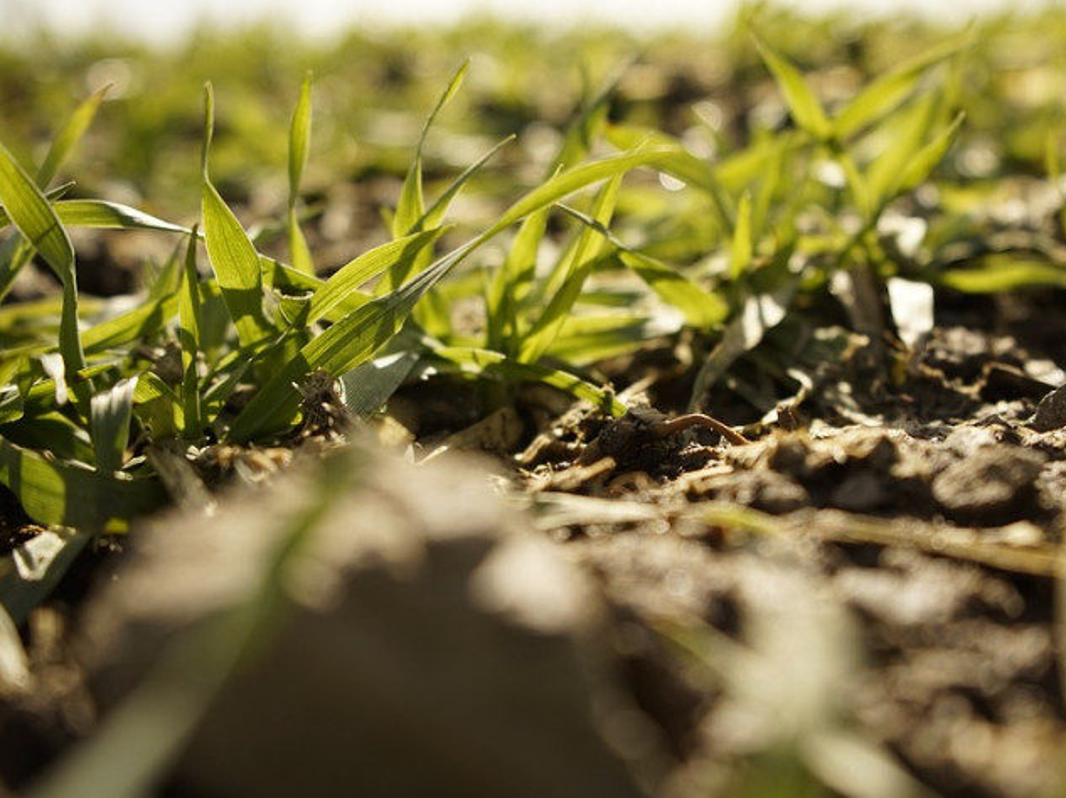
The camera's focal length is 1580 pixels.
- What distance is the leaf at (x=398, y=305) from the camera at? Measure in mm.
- roughly 320 millimeters
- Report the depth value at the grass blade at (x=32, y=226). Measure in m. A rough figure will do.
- roughly 0.30 meters
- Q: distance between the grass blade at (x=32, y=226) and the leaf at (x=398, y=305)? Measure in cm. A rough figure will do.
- roughly 7 centimeters
